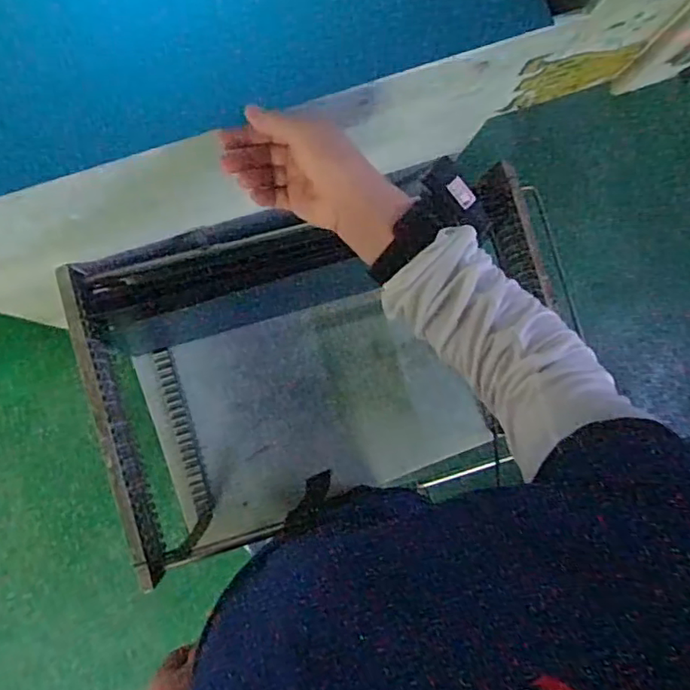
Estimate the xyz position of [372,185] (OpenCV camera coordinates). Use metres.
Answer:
(0.022, -0.127, 0.475)

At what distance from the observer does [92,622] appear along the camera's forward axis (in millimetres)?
1400

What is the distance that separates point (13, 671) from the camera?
138.5 cm

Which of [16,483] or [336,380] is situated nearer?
[336,380]

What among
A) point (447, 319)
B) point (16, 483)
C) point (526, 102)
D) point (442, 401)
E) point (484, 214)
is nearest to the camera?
point (447, 319)

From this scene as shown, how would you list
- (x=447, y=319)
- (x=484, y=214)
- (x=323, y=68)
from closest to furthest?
1. (x=447, y=319)
2. (x=323, y=68)
3. (x=484, y=214)

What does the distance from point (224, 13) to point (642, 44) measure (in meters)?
0.46

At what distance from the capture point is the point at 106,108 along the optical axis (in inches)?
22.39

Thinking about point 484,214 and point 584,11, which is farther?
point 484,214

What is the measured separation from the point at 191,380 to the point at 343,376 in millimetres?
255

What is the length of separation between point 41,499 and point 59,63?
1.18 meters

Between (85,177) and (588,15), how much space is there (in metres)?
0.50

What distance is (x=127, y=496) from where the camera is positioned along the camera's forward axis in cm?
74.3

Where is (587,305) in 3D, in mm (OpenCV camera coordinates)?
(339, -55, 830)

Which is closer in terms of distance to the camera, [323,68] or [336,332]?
[323,68]

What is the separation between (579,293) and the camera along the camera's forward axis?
844mm

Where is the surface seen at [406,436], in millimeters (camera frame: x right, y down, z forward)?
(103, 154, 997)

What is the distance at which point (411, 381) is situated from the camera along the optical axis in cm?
100.0

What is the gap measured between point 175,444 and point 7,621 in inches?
32.70

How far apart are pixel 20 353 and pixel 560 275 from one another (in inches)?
48.34

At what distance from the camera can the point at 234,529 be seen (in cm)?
95.1

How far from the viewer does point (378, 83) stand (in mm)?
564

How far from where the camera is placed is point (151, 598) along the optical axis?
1.39m
